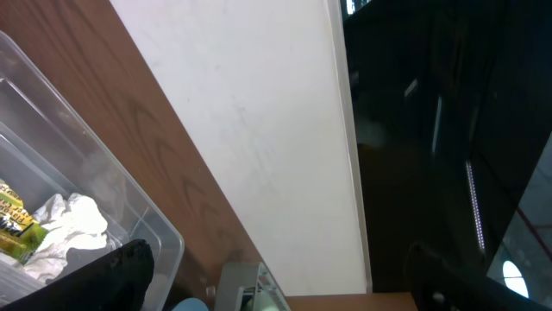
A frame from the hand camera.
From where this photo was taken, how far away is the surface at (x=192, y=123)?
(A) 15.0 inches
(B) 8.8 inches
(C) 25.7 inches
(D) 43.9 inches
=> (C)
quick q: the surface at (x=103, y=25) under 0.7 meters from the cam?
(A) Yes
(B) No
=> (A)
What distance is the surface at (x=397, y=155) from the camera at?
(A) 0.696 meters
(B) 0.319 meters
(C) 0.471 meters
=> (A)
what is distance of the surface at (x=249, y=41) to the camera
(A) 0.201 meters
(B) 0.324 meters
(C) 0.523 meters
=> (C)
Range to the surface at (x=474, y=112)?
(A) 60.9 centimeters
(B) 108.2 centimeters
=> (A)
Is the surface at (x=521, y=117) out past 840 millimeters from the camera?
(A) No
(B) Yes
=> (A)
